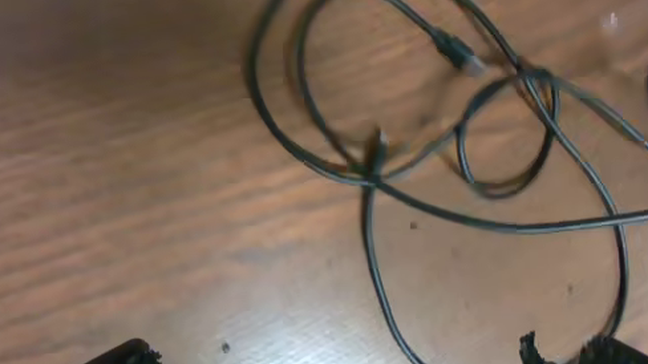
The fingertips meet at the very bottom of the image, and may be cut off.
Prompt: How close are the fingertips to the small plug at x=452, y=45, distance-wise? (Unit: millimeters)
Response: Roughly 234 mm.

